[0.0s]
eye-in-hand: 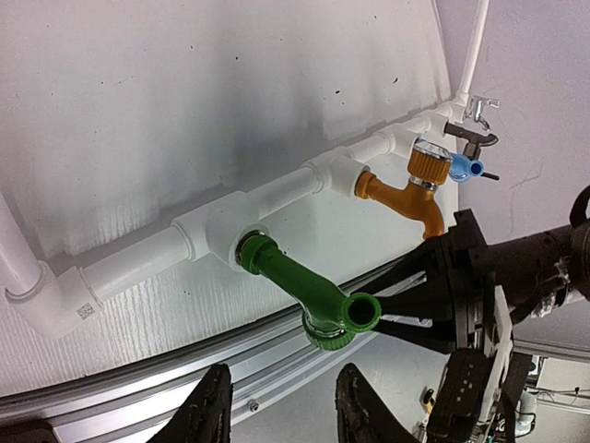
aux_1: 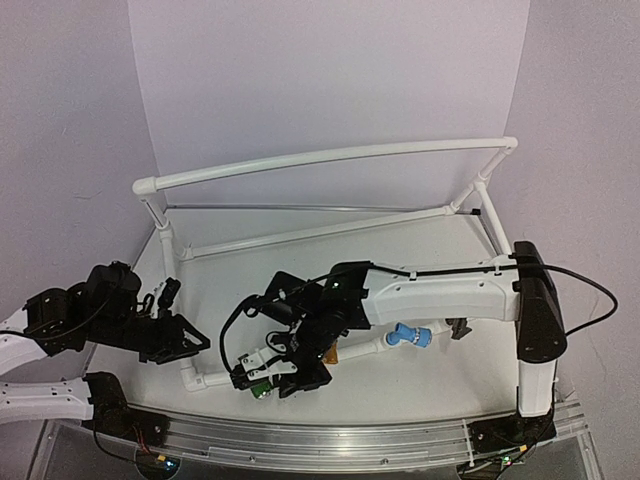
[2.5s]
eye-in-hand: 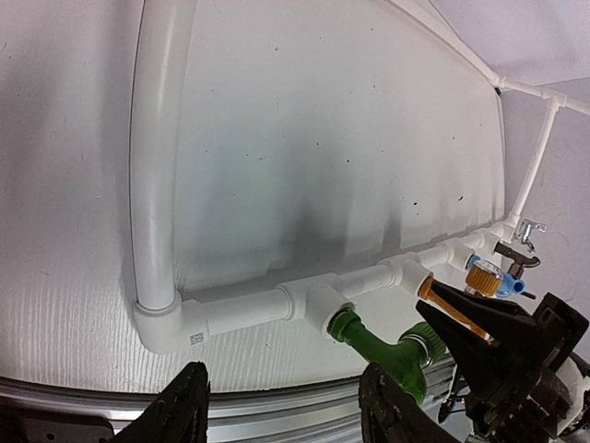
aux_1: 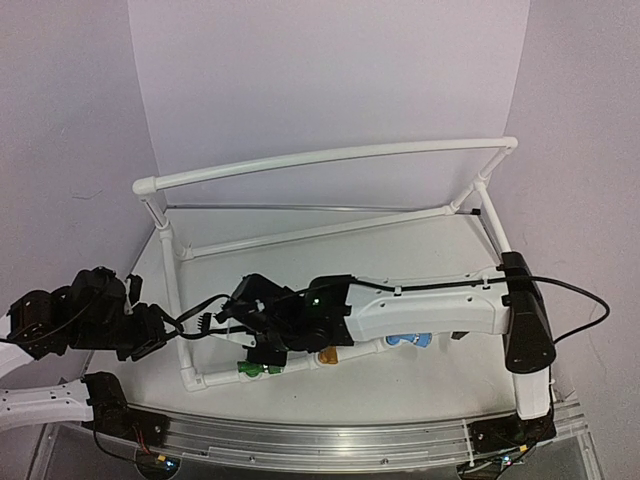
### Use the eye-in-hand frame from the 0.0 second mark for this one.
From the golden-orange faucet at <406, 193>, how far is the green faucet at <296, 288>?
Around 15.0 cm.

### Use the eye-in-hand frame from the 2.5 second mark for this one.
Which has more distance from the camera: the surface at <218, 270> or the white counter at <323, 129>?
The white counter at <323, 129> is further.

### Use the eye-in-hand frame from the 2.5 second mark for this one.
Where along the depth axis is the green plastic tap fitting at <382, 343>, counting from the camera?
Depth: 21.7 cm.

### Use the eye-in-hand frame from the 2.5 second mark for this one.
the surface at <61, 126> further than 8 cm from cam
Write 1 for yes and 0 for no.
1

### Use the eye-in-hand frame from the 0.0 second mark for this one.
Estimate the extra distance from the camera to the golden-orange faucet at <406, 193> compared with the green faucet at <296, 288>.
Something like 9.0 cm.

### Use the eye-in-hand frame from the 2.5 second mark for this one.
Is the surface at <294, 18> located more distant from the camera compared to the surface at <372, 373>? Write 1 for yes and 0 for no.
1

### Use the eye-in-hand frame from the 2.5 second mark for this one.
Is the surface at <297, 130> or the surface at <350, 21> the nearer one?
The closer one is the surface at <297, 130>.

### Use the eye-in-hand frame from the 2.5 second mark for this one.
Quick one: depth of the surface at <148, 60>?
11.9 cm or so.

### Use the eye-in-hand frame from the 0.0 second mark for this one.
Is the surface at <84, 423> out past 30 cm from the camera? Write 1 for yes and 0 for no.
0

